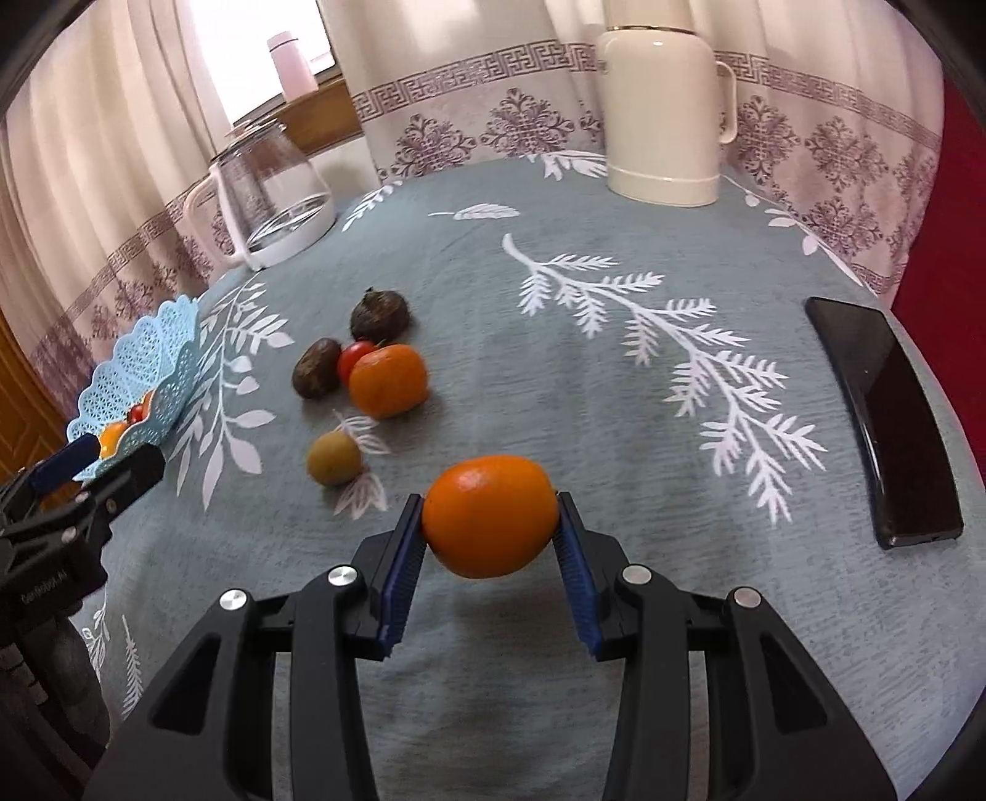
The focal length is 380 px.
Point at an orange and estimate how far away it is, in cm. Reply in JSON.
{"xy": [491, 510], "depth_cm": 9.8}
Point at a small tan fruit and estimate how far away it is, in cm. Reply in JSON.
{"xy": [333, 457], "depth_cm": 16.3}
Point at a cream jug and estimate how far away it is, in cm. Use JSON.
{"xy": [641, 134], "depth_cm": 26.4}
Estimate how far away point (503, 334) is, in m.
0.22
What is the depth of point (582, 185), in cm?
36.1
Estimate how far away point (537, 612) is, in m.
0.12
